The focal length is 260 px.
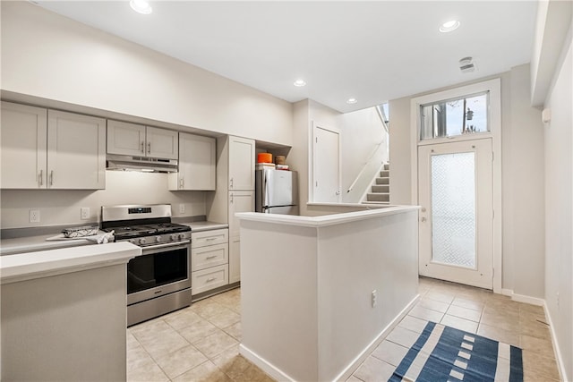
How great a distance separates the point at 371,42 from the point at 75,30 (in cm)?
287

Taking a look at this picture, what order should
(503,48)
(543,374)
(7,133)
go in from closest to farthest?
(543,374) → (7,133) → (503,48)

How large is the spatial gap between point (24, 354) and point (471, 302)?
387 centimetres

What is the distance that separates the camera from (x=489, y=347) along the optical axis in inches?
85.3

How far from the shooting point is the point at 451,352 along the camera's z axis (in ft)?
6.91

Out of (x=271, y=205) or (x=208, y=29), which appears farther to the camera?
(x=271, y=205)

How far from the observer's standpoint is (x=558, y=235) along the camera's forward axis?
2.03 m

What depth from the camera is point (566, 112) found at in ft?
5.64

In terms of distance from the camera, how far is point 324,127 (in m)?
4.68

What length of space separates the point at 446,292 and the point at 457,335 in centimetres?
118

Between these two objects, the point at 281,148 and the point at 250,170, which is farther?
the point at 281,148

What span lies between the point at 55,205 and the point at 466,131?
17.0ft

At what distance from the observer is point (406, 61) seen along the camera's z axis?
123 inches

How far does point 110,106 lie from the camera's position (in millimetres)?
2537

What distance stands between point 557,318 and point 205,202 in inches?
158

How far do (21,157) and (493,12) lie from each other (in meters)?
4.35

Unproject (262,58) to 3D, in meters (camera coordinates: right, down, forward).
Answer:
(-0.29, -1.60, 3.09)

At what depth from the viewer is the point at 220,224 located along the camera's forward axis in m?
3.60

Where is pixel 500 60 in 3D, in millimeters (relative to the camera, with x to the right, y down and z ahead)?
(2567, -1565, 3074)

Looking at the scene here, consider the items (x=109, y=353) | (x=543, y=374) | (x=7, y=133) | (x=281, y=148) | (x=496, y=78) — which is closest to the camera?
(x=109, y=353)

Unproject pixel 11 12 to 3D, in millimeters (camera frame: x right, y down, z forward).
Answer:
(-2198, -1423, 2051)

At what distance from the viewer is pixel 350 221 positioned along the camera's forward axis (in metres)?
1.85

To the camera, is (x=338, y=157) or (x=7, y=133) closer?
(x=7, y=133)
